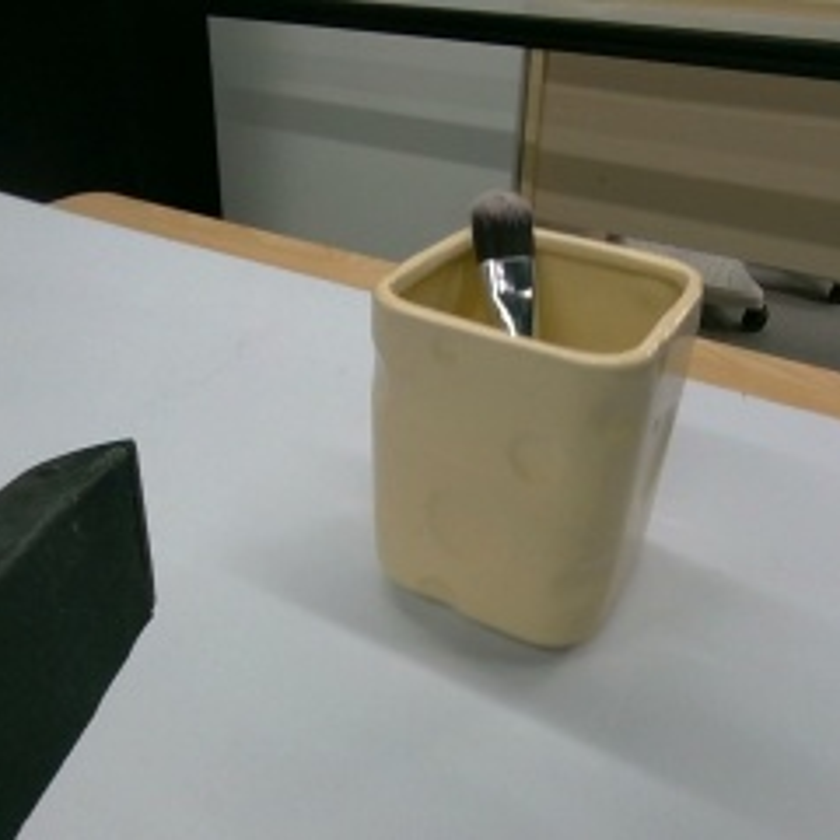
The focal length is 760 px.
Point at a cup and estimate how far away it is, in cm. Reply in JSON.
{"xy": [526, 442], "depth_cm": 19.7}
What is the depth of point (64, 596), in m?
0.072
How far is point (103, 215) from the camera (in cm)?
64.5
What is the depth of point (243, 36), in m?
1.657
